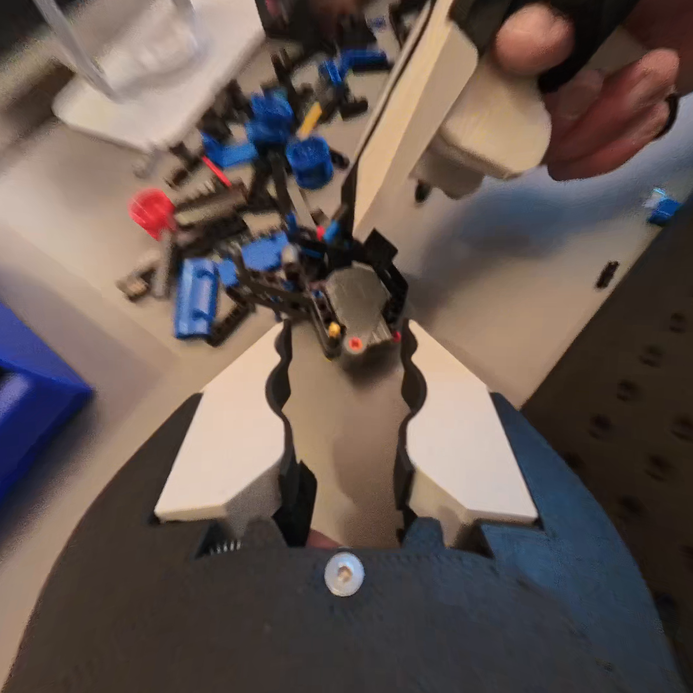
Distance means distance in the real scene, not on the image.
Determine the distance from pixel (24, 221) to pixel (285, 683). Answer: ~40.7 centimeters
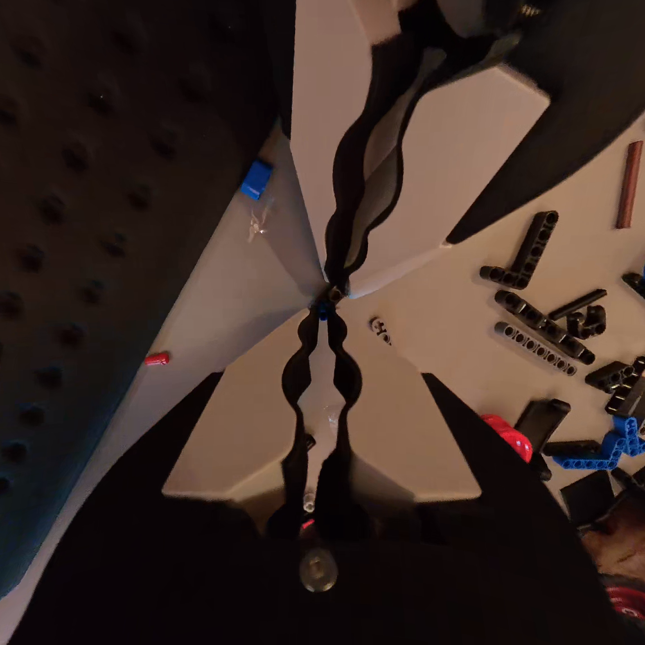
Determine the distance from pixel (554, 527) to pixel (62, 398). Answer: ~18.0 centimeters
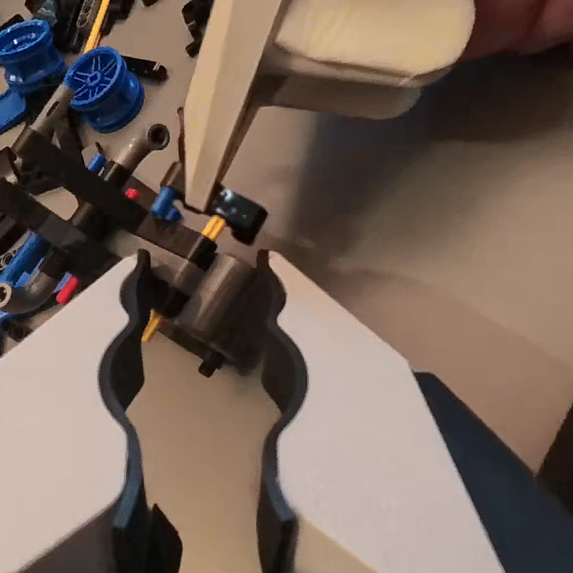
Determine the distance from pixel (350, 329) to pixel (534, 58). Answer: ~14.0 centimeters
